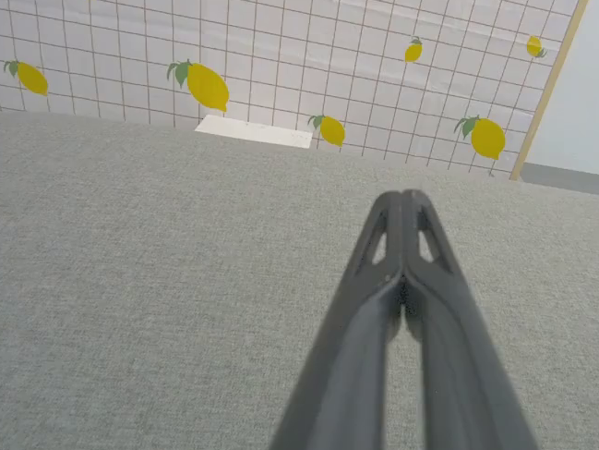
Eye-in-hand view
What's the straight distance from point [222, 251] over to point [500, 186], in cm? 28.2 centimetres
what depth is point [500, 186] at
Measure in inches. 16.7 inches
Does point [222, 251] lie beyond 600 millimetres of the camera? no
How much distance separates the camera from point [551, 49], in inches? 30.1 inches
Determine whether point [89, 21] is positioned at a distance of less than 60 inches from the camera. yes
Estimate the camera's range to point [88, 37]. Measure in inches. 34.6 inches
